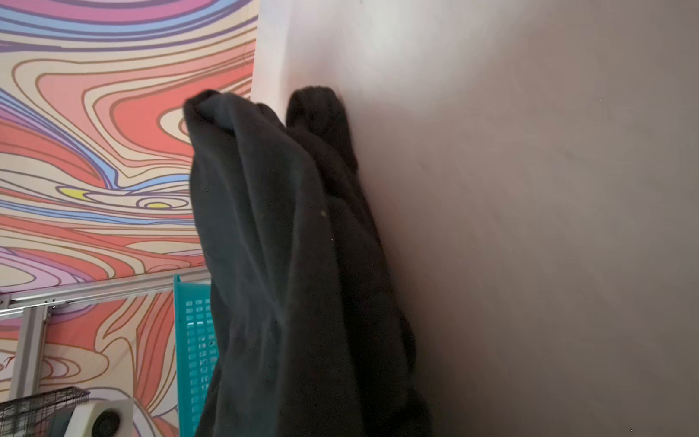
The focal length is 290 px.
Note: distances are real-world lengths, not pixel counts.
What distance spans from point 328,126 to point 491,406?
110mm

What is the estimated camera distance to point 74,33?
28.1cm

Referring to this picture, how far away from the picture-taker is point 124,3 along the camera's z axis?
27.2 centimetres

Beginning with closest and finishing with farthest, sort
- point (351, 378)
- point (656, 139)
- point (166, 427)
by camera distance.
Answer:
point (656, 139) < point (351, 378) < point (166, 427)

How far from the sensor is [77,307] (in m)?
0.64

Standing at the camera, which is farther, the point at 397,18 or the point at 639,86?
the point at 397,18

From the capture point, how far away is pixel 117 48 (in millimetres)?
300

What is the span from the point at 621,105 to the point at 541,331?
4.3 cm

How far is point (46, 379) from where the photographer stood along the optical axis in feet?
1.88

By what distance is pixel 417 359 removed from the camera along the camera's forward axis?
100 mm

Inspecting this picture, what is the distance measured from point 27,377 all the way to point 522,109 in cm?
83.7

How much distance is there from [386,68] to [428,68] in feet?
0.08

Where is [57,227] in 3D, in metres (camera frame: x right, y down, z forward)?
(-0.480, 0.013, 0.491)

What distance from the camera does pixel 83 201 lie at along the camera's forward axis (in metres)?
0.46

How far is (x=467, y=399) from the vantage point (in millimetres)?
81

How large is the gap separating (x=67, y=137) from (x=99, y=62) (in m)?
0.12

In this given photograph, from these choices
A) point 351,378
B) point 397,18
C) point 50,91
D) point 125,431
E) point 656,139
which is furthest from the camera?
point 50,91

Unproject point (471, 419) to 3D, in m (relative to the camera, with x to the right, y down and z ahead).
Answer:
(0.034, 0.052, 0.081)

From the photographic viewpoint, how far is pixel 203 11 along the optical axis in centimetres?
29.1

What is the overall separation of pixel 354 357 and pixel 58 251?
2.295 ft

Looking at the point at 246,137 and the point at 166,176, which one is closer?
the point at 246,137

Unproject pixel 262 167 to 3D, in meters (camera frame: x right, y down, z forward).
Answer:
(-0.029, -0.016, 0.099)

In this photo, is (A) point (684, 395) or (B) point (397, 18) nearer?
(A) point (684, 395)
